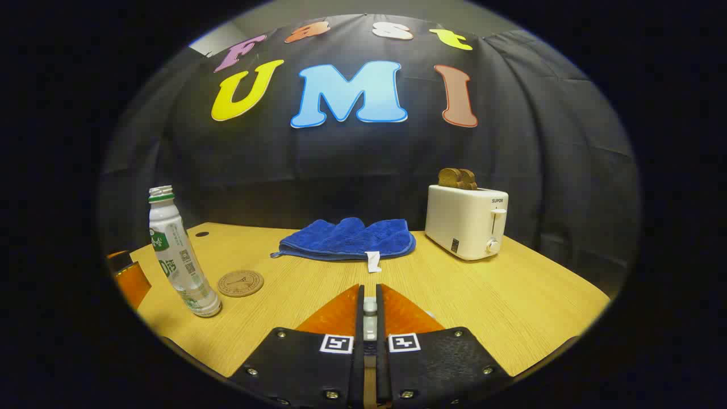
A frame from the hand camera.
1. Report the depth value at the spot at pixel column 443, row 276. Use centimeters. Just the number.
28.9
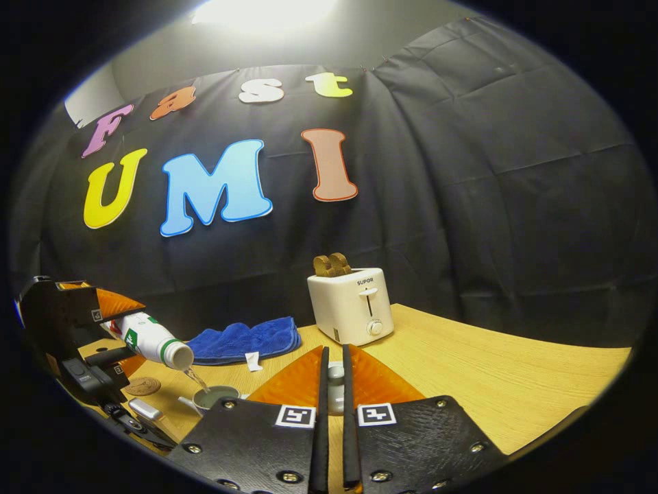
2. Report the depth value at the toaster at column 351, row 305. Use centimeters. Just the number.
40.6
